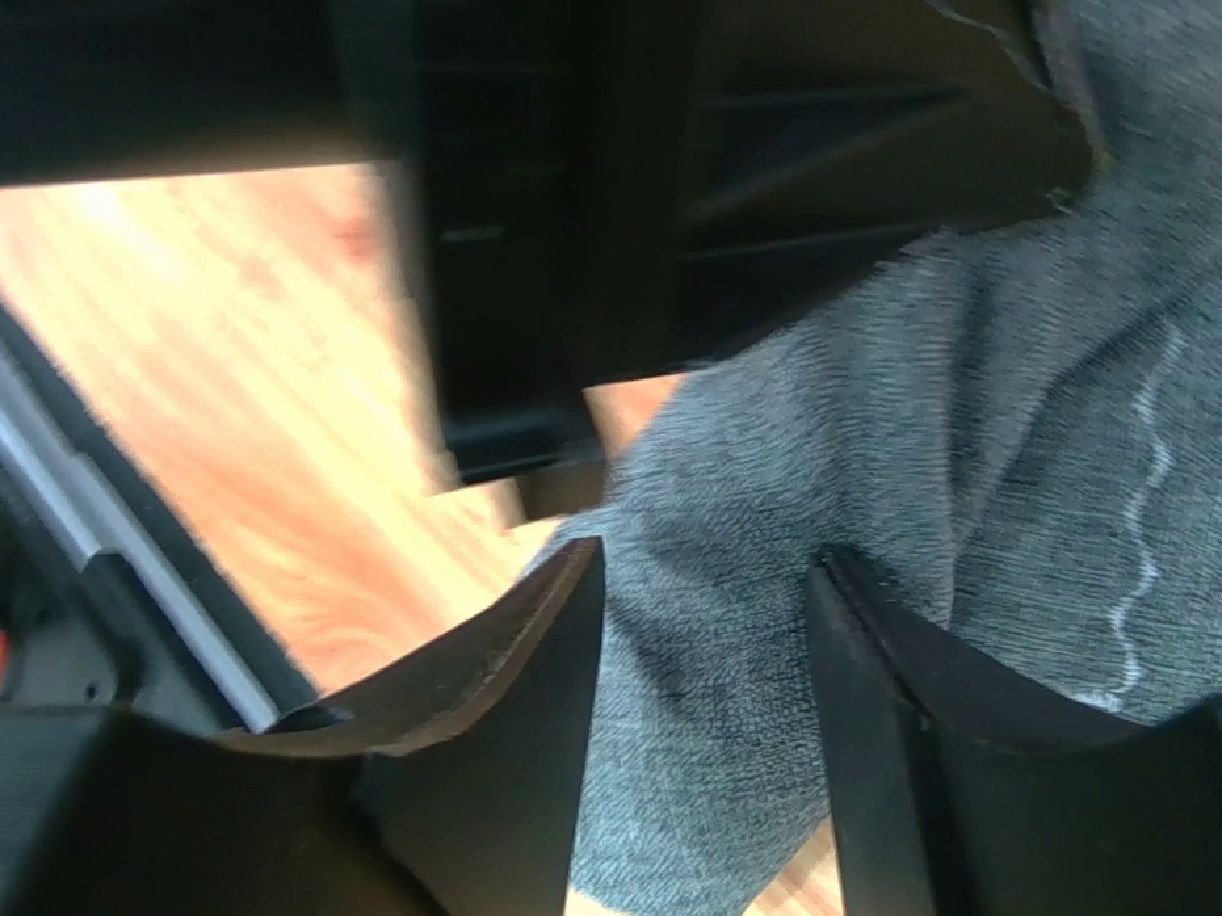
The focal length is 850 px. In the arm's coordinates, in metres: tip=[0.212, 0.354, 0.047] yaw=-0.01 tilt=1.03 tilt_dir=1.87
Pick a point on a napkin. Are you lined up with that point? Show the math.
Napkin: pixel (1061, 454)
Going straight down, the gripper lands at: (703, 566)
Error right in the picture: about 0.057 m
Error up in the picture: about 0.019 m
Picture right, in the arm's axes = (cos(yaw), sin(yaw)) = (cos(-0.01), sin(-0.01)) = (1.000, -0.010)
Picture up, in the arm's axes = (-sin(yaw), cos(yaw)) = (0.010, 1.000)
Move = error right * picture right + error up * picture up = 0.057 * (1.000, -0.010) + 0.019 * (0.010, 1.000) = (0.057, 0.018) m
Goal = tip + move = (0.212, 0.354) + (0.057, 0.018) = (0.269, 0.372) m
Length of the move = sqrt(0.057^2 + 0.018^2) = 0.060 m
Lined up (within 0.02 m)? 0.060 >= 0.02, so no
